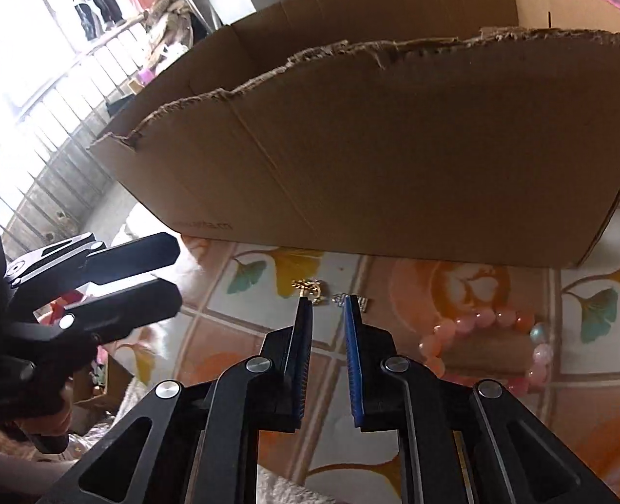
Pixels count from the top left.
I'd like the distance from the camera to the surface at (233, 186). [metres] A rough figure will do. 0.14
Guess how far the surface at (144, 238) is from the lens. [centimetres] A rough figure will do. 13
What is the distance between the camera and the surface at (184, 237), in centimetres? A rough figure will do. 24
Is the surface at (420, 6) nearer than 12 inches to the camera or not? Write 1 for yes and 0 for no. 1
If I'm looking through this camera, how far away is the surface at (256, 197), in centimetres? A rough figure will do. 14
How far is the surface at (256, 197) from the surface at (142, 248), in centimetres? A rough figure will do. 6
